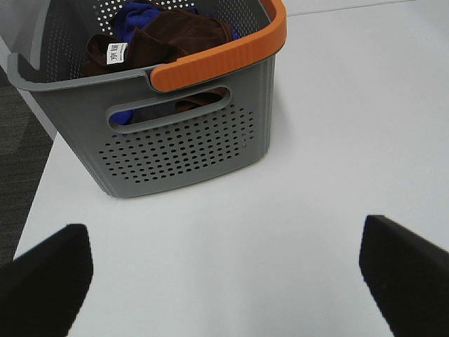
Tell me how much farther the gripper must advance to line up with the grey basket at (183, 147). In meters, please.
0.261 m.
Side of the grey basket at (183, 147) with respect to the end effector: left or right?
Left.
